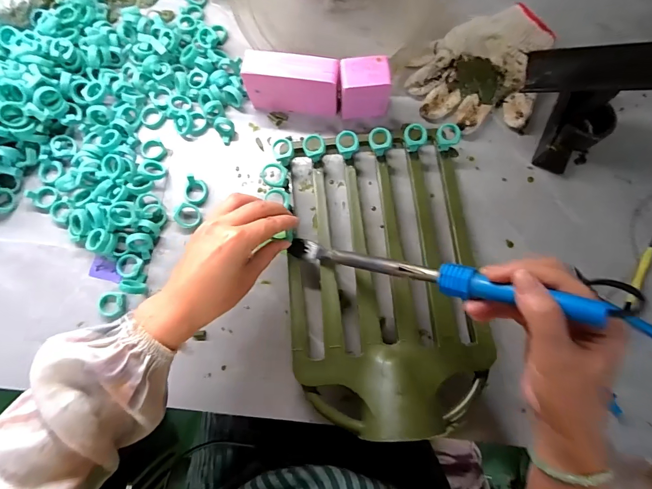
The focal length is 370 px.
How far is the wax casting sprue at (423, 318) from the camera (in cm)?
39.5
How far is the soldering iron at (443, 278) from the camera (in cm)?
32.8
